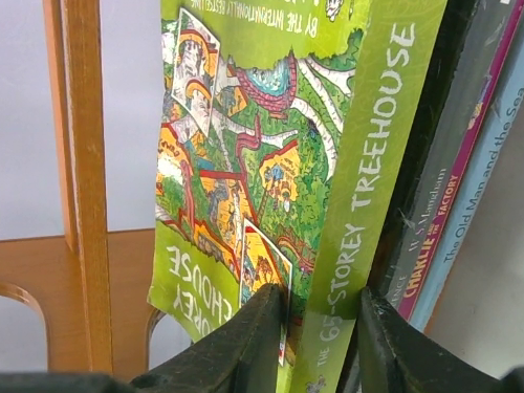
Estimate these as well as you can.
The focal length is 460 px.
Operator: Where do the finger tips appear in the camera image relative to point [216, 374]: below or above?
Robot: above
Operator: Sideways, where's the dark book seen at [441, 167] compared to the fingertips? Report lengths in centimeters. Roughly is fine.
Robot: 4 right
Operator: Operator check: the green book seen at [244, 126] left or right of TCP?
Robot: left
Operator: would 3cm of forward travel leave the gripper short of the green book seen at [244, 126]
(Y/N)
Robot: Y
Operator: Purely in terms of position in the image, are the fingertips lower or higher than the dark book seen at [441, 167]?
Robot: lower
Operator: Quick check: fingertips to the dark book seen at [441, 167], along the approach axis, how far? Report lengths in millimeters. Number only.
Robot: 30
